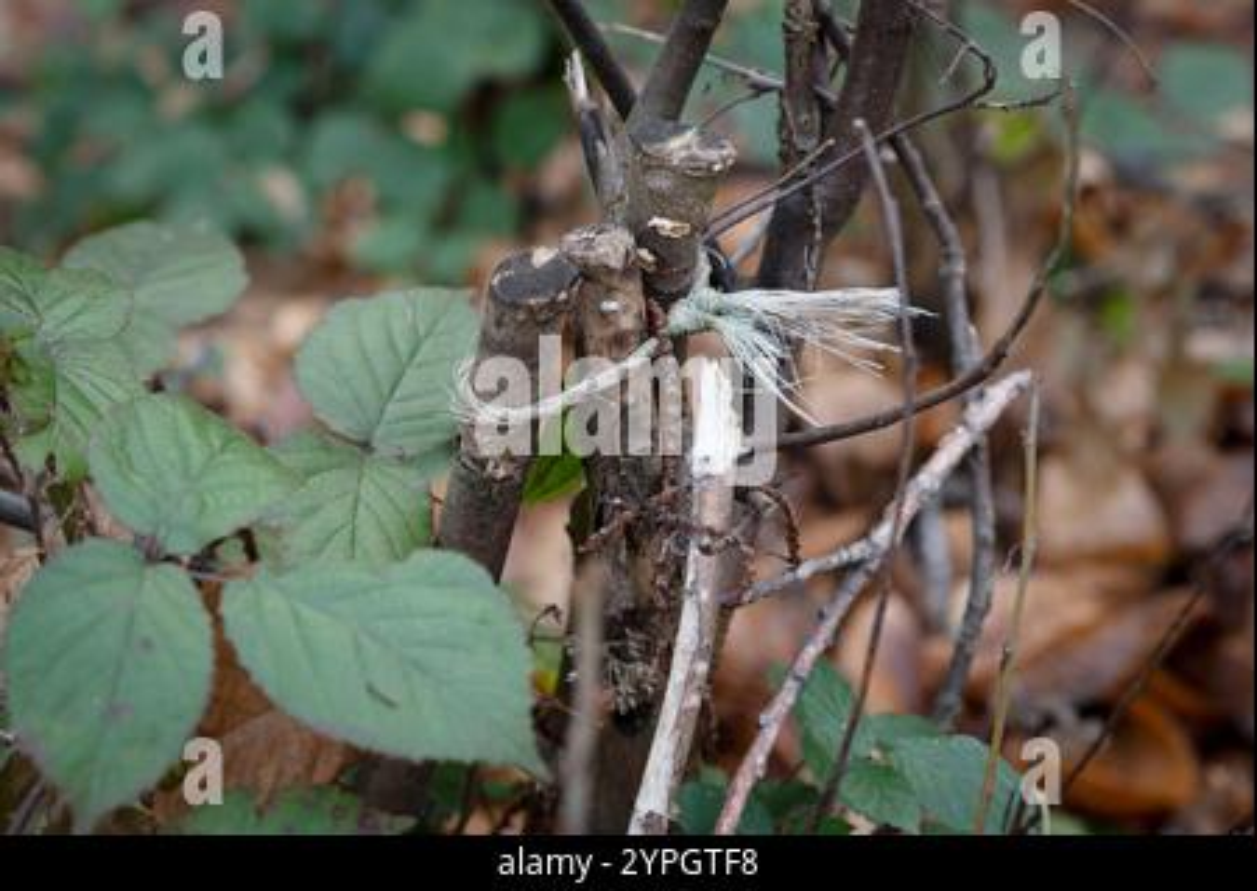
In the real scene, the bare twig at [903, 467] and the green leaf at [392, 657] are separated by thirteen centimetres, point to point.
The real-world length of the green leaf at [392, 657] comes to approximately seven centimetres.
The span of the knot of twine at [738, 333] along its longest direction is twelve centimetres.
Width-wise, the green leaf at [392, 657] comes in at five centimetres.
The estimated width of the dry brown leaf at [1048, 615] is five centimetres.
The cut branch stub at [515, 339] lies at a distance from the dry brown leaf at [1048, 615] of about forty-six centimetres.
At its longest, the bare twig at [903, 467] measures roughly sixteen centimetres.
